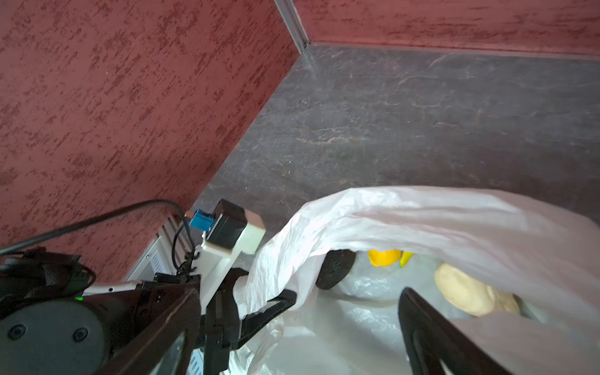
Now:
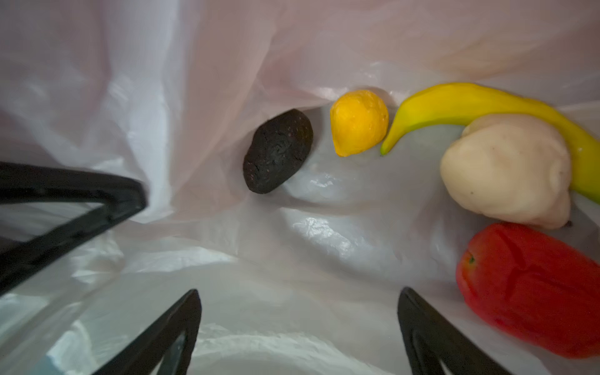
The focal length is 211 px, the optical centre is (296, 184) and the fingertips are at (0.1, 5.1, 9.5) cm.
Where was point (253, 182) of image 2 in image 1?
[320, 282]
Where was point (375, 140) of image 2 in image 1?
[396, 259]
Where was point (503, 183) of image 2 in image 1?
[465, 294]
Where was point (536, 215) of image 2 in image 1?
[487, 312]
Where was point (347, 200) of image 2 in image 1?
[382, 297]
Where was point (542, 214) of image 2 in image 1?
[492, 313]
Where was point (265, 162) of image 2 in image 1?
[328, 270]
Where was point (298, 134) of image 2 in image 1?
[347, 255]
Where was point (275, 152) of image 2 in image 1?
[334, 264]
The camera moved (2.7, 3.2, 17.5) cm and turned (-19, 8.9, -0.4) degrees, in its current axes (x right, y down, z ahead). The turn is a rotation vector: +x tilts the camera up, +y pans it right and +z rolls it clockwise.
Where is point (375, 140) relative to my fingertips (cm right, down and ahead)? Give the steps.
Same point in image 1: (396, 259)
Lens distortion: small, but non-square pixels can throw off triangulation
Depth: about 19.0 cm
Right of the camera: about 7.2 cm
Down from the camera: about -3.7 cm
Offset = (right, down, depth) - fingertips = (7.2, -3.7, 19.0) - (0.1, 5.1, 9.5) = (7.1, -8.8, 9.5) cm
Between the fingers? no
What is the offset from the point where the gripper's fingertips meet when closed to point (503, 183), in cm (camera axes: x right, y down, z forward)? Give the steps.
Same point in image 1: (465, 294)
Lens distortion: small
Without the rotation = (465, 294) rotated by (19, -8.9, 0.4) degrees = (403, 210)
Shift in x = 403 - 503 = -100 px
Pixels from centre = 403 - 296 = 107 px
Depth = (focal length * move right - pixels from centre * move ahead) / shift = (211 * 2.7 - 107 * 17.5) / (-100) = (569.7 - 1872.5) / (-100) = -1302.8 / (-100) = 13.0 cm
Right of the camera: about 12.9 cm
Down from the camera: about 0.0 cm
Offset = (right, down, depth) - fingertips = (12.9, 0.0, 13.0) - (0.1, 5.1, 9.5) = (12.8, -5.1, 3.5) cm
Between the fingers? no
